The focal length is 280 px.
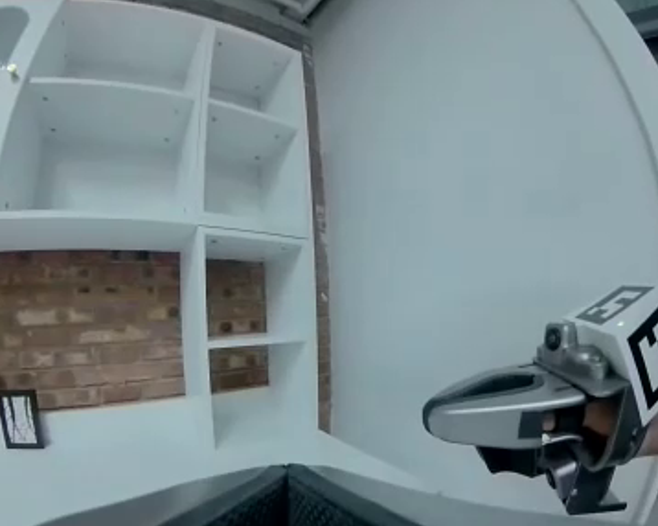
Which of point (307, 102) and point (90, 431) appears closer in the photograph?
point (90, 431)

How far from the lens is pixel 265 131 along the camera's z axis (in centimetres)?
76.0

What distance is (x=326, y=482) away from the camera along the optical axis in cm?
8.0

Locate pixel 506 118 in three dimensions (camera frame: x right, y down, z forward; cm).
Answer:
(45.7, -38.7, 66.8)

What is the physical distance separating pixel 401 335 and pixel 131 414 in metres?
0.828

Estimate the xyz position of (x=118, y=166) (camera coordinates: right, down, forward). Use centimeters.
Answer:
(-56.8, -30.4, 65.5)

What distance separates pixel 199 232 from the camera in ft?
1.794

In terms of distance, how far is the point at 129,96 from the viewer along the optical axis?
0.521 m

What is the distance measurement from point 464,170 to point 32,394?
1245mm

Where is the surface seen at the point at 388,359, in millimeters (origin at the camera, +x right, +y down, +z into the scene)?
(204, 311, 881)

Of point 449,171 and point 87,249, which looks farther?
point 449,171

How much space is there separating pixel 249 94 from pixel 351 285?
793mm

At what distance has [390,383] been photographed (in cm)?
85.5

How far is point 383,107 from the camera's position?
1.010 meters

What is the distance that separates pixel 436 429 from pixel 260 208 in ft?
2.802

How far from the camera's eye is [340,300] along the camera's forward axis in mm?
1084

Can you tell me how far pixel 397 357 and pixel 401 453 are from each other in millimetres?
322

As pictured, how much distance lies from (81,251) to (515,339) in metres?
1.143

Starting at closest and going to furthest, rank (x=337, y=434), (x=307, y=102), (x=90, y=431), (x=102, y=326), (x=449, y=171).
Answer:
(x=90, y=431) < (x=102, y=326) < (x=449, y=171) < (x=337, y=434) < (x=307, y=102)

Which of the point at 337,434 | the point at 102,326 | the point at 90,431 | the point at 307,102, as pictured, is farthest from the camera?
the point at 307,102

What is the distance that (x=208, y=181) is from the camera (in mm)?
811

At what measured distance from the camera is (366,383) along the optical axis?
0.936m
